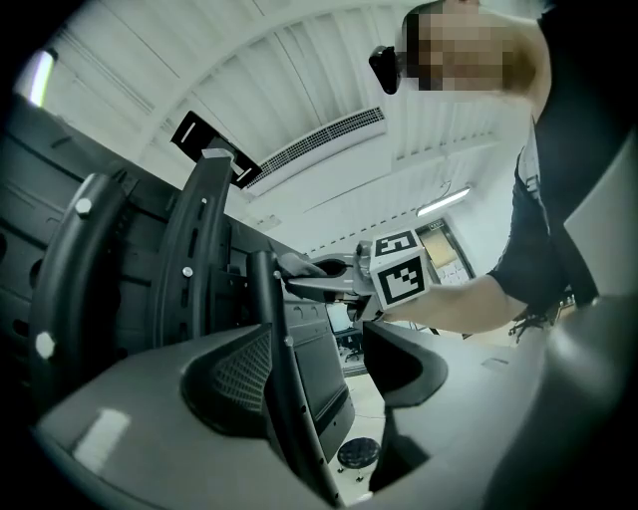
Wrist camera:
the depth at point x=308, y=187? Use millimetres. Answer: 1511 mm
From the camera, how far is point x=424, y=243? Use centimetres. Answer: 320.8 cm
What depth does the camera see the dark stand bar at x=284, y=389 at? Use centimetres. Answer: 14.1 cm
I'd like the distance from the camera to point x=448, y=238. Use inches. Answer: 115.4 in
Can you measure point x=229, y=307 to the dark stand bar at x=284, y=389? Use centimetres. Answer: 12.7 cm
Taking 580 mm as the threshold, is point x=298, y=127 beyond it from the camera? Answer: yes
